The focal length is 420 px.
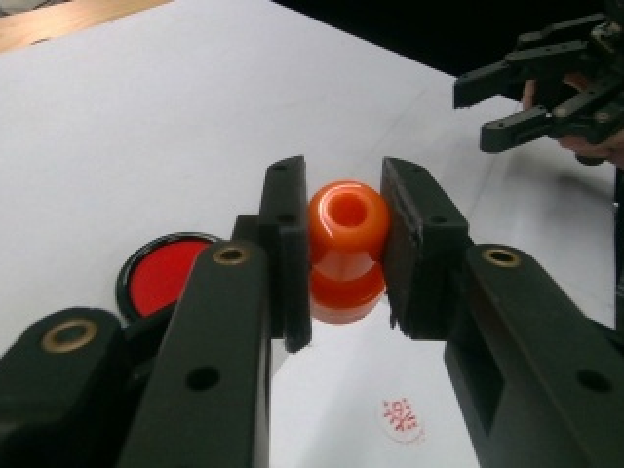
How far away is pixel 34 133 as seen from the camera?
284 millimetres

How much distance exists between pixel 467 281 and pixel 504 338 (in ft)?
0.05

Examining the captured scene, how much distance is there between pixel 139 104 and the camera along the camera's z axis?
1.082 ft

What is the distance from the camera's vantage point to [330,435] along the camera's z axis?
187mm

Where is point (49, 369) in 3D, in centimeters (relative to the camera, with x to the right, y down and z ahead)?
(-3.3, 1.7, 5.3)

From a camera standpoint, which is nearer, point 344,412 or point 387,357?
point 344,412

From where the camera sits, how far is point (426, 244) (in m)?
0.08

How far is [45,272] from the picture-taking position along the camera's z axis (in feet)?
0.71

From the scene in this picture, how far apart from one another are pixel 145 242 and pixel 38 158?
10.0 centimetres

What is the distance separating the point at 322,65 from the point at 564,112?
25.0cm

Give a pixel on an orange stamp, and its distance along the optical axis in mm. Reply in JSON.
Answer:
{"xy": [346, 242], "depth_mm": 96}

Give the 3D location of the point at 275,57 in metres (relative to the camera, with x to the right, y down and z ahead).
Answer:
(-0.036, -0.179, 0.428)

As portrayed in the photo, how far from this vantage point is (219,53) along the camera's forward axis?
1.348 feet

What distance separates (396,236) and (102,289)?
176 millimetres

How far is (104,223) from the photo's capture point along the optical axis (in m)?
0.24

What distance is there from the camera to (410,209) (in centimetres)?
8.8

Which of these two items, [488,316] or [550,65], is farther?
[550,65]

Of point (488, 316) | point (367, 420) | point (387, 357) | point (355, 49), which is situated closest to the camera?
point (488, 316)
